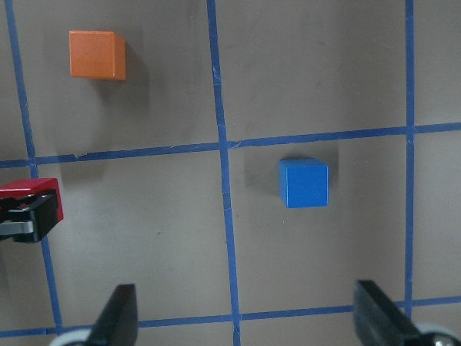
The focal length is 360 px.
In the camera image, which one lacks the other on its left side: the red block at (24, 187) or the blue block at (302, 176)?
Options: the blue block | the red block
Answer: the red block
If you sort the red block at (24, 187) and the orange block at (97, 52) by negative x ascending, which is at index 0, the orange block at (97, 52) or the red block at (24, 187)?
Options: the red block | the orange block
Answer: the orange block
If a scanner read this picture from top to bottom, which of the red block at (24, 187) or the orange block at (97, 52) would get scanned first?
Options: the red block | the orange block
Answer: the orange block
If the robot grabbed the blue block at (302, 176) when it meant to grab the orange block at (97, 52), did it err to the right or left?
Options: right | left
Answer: right
